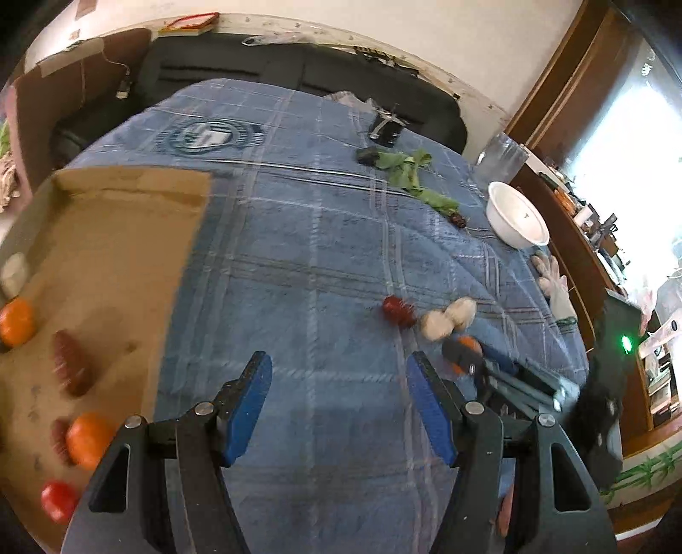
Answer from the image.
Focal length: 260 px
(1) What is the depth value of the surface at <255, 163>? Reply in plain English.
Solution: The camera is separated from the surface at <255, 163> by 26.8 cm.
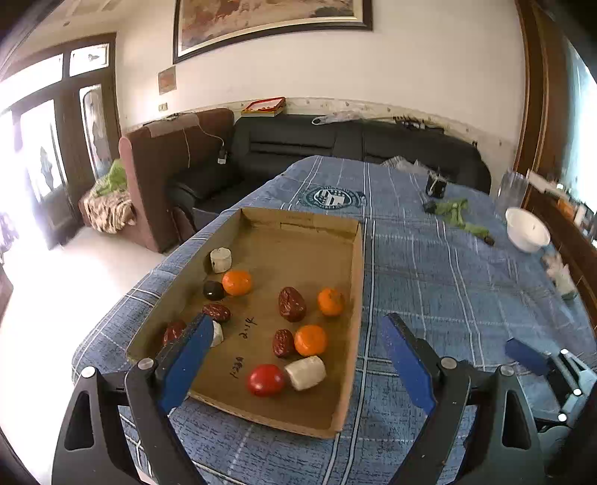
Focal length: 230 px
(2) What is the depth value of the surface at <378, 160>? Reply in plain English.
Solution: The camera is separated from the surface at <378, 160> by 125.1 cm.
